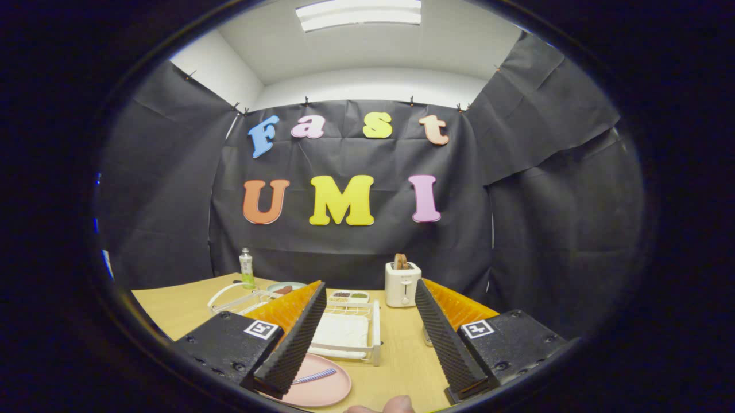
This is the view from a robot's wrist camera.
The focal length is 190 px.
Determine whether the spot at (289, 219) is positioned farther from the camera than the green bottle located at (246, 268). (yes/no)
yes
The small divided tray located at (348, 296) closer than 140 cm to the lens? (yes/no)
yes
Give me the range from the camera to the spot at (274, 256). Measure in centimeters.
Roughly 89.2 cm.
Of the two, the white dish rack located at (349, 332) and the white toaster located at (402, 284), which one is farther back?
The white toaster is further away.
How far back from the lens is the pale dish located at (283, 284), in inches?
28.9 in or so.
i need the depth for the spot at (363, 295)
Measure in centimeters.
The camera is 71.2 cm from the spot at (363, 295).
